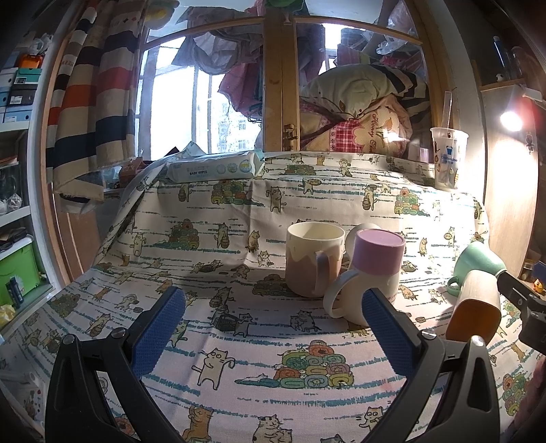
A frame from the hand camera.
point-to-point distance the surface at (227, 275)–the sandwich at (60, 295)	No sandwich in this image
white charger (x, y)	No white charger in view
measured depth of the surface at (156, 256)	41.2 cm
cat-print cloth in view	Yes
more distant: the surface at (274, 52) or the surface at (198, 111)	The surface at (198, 111)
